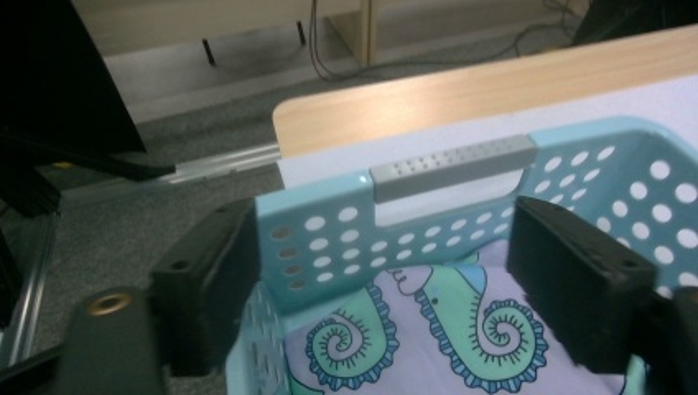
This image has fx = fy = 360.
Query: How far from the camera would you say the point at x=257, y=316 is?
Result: Around 12.9 cm
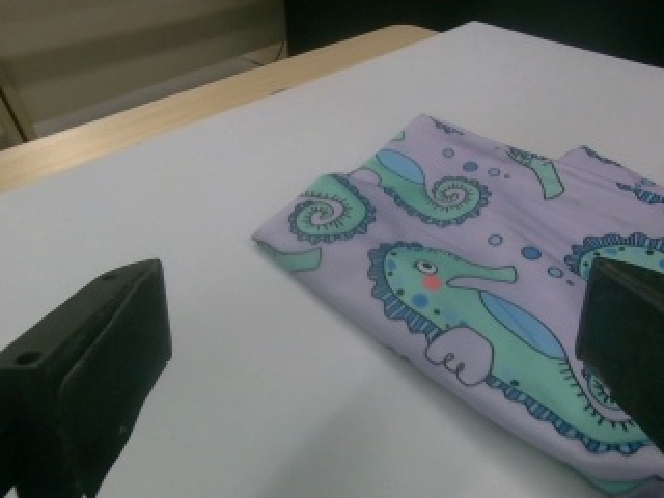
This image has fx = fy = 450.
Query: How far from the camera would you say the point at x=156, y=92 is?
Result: Around 143.6 cm
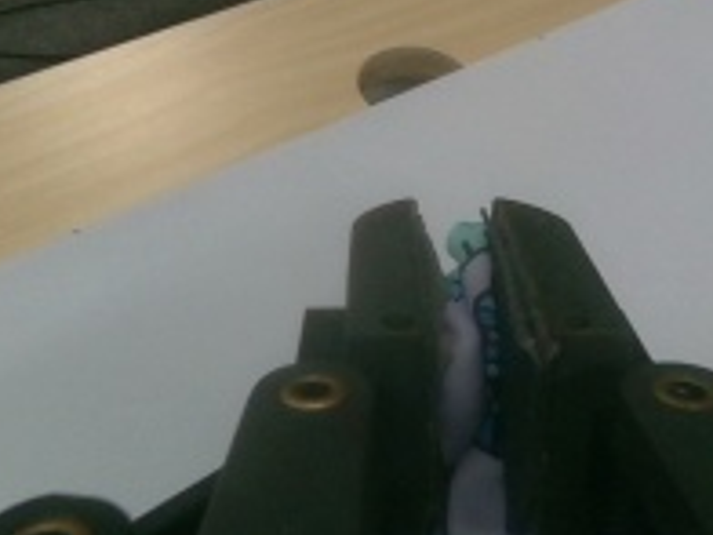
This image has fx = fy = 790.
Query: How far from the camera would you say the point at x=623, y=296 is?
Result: Around 24.5 cm
